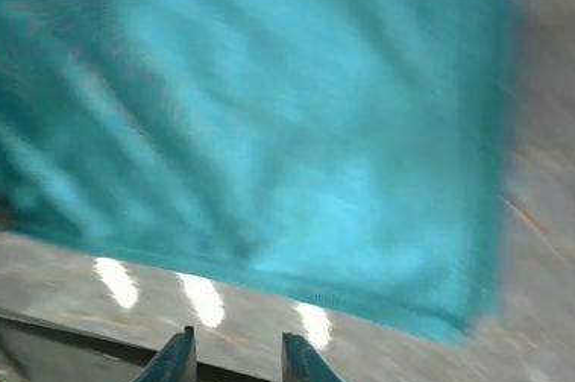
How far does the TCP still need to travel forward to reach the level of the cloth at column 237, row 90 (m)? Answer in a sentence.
Counting only the direction the gripper points, the cloth at column 237, row 90 is ahead of the jaw tips by 0.076 meters.
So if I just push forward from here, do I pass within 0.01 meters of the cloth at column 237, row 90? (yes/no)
No
